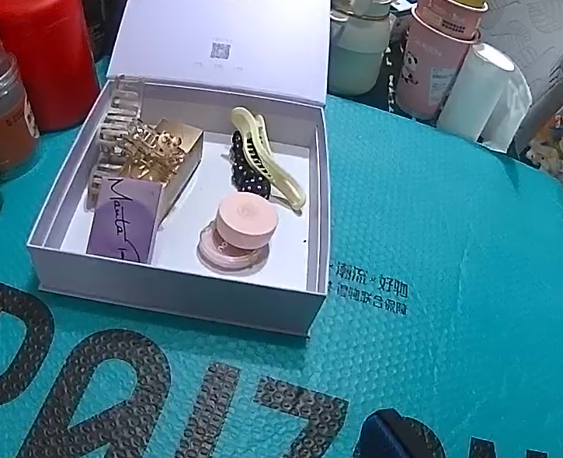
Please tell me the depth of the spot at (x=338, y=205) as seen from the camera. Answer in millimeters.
464 mm
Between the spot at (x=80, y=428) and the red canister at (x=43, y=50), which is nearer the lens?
The spot at (x=80, y=428)
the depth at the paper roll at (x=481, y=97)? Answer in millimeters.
531 mm
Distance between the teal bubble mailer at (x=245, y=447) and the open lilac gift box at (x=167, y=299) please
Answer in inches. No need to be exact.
5 in
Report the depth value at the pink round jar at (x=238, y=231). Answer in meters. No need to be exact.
0.37 m
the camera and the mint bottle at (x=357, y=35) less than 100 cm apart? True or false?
True
